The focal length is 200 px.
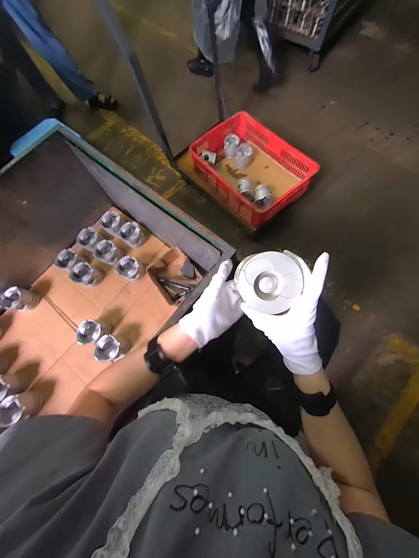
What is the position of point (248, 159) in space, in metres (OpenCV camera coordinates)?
(0.237, -0.722, 1.176)

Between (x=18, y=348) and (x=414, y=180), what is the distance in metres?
2.41

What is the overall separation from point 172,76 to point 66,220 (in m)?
1.83

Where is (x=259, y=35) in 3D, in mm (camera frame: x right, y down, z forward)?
(330, -1620, 1300)

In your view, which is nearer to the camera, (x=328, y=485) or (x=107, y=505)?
(x=107, y=505)

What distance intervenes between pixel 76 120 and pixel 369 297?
7.904 ft

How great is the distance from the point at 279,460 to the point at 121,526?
7.11 inches

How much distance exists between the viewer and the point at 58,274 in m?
0.90

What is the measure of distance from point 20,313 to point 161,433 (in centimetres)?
93.8

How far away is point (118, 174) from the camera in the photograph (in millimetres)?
591

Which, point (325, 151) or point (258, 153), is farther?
point (325, 151)

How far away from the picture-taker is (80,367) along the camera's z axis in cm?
76.7

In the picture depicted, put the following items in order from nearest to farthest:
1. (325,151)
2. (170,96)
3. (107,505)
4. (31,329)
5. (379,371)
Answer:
(107,505) < (31,329) < (379,371) < (325,151) < (170,96)

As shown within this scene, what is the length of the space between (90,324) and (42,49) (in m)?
1.76

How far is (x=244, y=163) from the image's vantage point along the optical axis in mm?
1186

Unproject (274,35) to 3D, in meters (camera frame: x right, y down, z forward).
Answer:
(0.510, -1.904, 1.525)

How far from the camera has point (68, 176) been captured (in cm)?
74.4

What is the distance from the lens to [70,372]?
763mm

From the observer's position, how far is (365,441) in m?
0.93

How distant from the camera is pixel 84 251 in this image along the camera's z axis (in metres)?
0.93

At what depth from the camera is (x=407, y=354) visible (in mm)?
1028

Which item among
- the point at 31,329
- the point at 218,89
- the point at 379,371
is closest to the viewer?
the point at 31,329

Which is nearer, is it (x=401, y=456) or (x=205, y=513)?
(x=205, y=513)
